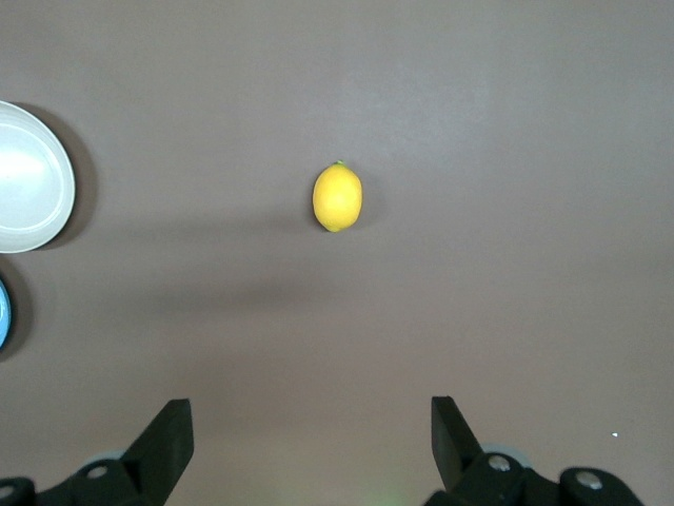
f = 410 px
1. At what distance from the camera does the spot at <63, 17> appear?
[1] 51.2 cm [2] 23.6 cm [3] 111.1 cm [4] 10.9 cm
[1]
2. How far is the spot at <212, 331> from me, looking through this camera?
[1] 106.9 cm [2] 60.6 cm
[2]
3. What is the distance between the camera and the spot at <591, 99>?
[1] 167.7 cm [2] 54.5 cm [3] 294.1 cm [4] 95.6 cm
[2]
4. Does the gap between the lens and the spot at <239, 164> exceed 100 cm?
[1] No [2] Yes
[1]
